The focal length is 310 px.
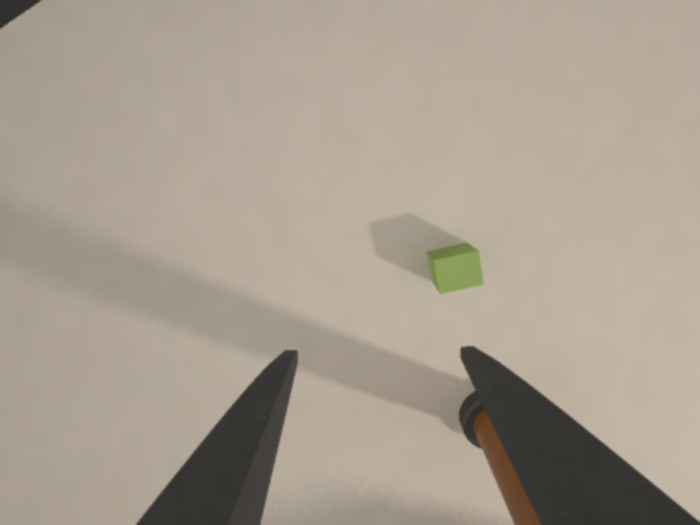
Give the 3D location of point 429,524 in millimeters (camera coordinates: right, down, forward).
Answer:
(123, 402, 477)

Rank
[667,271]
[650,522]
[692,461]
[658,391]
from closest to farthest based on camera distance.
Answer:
[650,522] < [667,271] < [658,391] < [692,461]

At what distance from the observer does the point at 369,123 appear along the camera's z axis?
1.065 feet

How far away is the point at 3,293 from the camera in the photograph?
39.6 cm

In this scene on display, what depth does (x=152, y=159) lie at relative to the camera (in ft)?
1.13

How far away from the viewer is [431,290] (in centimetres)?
37.3

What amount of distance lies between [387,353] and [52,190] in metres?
0.44

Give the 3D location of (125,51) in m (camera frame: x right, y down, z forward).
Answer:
(-0.228, -0.214, 0.315)

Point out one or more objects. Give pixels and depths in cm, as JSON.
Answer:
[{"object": "block", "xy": [455, 268], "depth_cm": 32.5}]

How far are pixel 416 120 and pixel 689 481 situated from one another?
62.0 cm

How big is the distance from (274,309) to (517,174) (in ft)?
1.04

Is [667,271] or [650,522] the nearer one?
[650,522]

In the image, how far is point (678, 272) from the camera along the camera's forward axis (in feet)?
1.17

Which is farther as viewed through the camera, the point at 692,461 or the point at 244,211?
the point at 692,461

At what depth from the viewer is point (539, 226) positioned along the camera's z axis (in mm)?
347

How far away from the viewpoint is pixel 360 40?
11.97 inches

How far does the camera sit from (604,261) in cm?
35.5

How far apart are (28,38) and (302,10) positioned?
0.924 feet
